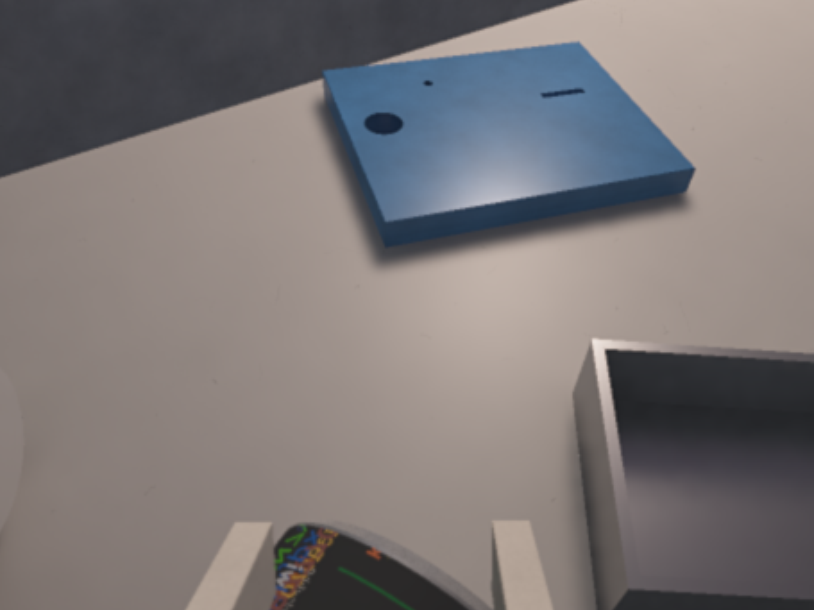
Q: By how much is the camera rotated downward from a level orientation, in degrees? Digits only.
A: 48
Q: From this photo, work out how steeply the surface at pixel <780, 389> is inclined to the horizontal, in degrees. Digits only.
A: 90
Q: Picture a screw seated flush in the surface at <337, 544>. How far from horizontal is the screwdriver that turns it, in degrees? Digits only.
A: 62
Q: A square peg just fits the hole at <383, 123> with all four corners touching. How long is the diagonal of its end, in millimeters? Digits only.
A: 22
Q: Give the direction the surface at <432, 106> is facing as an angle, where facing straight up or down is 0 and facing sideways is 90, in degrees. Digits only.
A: 0
